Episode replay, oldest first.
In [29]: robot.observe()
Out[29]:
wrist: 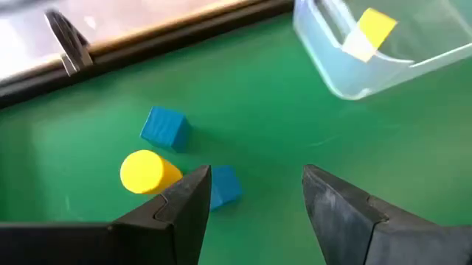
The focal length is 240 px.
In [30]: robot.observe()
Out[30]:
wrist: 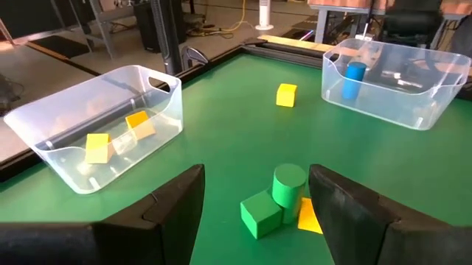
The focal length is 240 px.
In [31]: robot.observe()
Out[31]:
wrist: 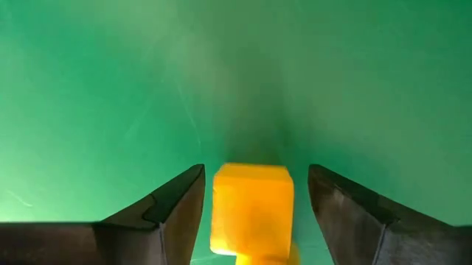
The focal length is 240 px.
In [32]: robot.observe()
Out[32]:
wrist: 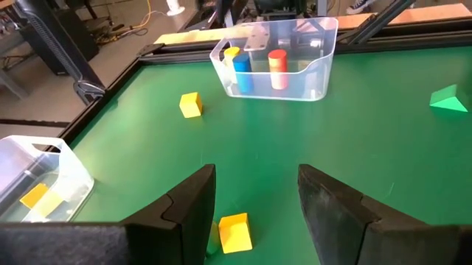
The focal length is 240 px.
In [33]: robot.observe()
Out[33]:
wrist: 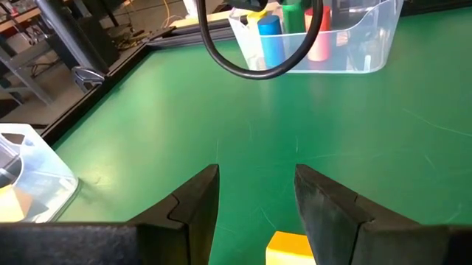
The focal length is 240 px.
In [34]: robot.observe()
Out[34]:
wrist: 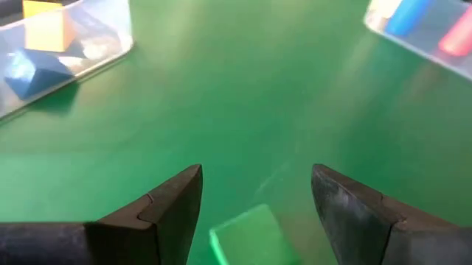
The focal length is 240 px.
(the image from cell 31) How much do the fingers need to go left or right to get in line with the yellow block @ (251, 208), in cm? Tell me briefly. I'd say 0.5 cm left.
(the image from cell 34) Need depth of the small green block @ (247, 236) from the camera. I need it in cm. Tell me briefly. About 10.6 cm.
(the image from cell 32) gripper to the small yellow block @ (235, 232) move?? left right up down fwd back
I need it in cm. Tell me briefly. 1.3 cm left, 12.4 cm down and 10.1 cm forward, gripper frame.
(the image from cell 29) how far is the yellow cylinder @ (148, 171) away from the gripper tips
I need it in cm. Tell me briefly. Distance is 8.8 cm.
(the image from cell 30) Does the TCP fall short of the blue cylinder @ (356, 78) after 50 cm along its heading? Nope.
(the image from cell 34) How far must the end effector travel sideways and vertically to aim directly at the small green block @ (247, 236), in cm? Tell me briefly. Move the gripper 0.6 cm left and 2.3 cm down.
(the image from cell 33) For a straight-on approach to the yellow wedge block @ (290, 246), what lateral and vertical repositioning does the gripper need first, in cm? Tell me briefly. The offset is 2.3 cm right and 6.2 cm down.
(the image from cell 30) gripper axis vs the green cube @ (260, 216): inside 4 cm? Nope.
